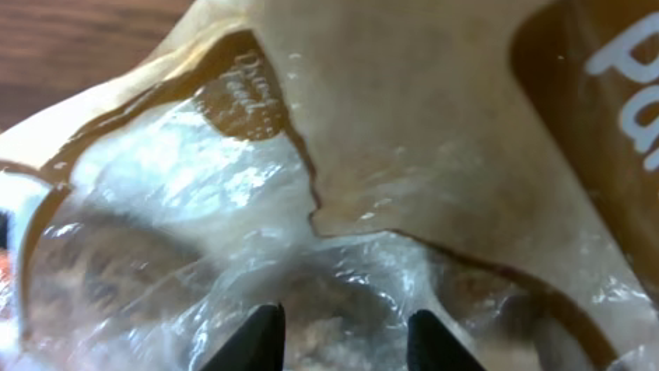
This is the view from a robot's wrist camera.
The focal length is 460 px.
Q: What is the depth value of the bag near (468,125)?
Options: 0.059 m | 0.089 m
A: 0.089 m
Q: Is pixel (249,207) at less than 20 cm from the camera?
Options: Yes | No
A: Yes
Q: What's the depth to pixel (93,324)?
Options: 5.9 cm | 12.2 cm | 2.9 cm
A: 12.2 cm
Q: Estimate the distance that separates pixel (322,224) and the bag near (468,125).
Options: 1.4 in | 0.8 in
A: 1.4 in
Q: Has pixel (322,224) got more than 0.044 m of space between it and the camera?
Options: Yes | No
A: Yes
